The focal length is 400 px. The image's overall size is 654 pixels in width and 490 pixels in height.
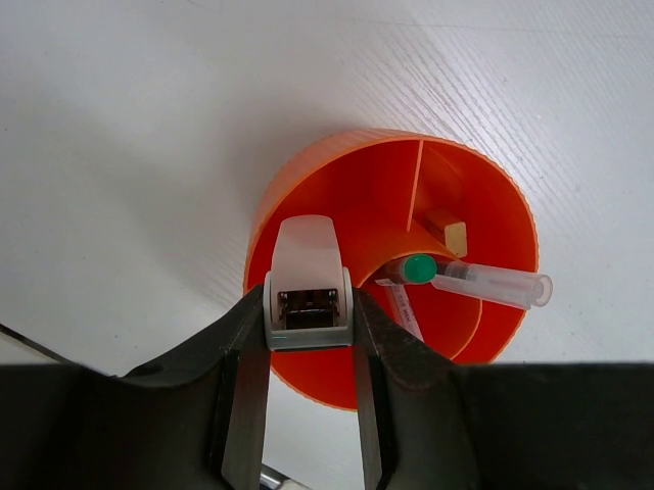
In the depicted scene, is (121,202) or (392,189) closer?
(392,189)

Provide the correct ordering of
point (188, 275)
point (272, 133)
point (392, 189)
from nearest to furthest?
point (392, 189) → point (272, 133) → point (188, 275)

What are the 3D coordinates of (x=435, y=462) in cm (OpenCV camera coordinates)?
(0.8, 1.6, 2.9)

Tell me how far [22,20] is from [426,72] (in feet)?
0.745

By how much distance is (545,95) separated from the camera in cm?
26.5

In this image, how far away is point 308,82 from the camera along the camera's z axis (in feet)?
0.791

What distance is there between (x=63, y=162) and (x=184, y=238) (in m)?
0.082

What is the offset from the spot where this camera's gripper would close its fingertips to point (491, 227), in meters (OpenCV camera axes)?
(0.094, -0.029, 0.069)

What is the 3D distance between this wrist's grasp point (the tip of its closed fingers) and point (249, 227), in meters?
0.131

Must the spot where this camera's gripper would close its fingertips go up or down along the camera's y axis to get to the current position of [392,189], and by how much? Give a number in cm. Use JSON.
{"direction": "up", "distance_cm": 5.0}

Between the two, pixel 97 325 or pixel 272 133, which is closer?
pixel 272 133

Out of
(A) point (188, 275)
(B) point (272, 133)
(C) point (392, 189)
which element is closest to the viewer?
(C) point (392, 189)

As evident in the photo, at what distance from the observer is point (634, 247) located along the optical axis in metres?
0.319

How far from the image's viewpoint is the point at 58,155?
0.235 m

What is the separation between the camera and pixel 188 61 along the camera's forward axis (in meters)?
0.228

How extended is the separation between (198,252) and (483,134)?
208 millimetres

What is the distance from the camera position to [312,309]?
4.90 inches

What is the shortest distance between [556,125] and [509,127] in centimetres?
3.5

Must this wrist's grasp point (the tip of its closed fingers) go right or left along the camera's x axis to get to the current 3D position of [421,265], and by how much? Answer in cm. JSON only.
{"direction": "right", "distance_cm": 4.6}

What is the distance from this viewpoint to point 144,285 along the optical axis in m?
0.271

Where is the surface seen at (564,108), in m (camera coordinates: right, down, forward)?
(0.160, -0.097, 0.270)

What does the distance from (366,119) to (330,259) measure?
14.6 cm

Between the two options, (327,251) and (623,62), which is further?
(623,62)

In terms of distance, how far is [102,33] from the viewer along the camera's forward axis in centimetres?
21.7

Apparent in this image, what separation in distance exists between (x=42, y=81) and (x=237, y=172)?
0.116 meters

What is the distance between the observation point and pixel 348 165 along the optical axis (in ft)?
0.844

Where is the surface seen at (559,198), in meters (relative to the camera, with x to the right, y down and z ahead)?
(0.170, -0.039, 0.293)
